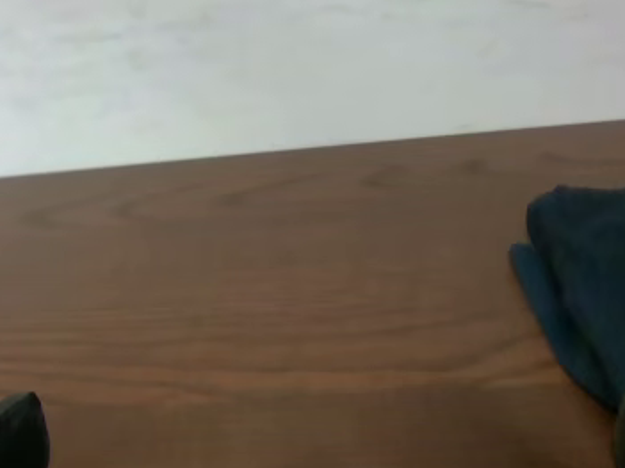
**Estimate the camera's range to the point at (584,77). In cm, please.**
55.4 centimeters

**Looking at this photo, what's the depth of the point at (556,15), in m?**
0.526 meters

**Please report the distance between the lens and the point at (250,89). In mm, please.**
583 millimeters

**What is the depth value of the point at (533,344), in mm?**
330 millimeters

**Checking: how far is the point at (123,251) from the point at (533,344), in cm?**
32.2 centimeters

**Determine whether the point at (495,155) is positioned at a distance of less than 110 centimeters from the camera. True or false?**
true

